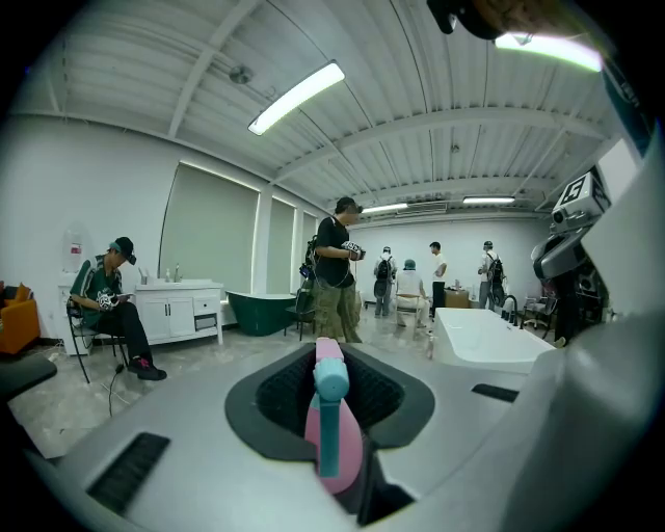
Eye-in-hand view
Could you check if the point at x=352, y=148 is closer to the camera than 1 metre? no
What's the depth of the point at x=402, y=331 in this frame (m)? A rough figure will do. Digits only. 2.7
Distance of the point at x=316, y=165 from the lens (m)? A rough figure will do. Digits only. 2.7
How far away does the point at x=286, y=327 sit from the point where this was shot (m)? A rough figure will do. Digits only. 2.6
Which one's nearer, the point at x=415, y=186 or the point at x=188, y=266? point at x=188, y=266
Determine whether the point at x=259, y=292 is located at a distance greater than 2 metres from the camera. yes
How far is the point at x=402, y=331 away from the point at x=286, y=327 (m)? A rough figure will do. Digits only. 2.2
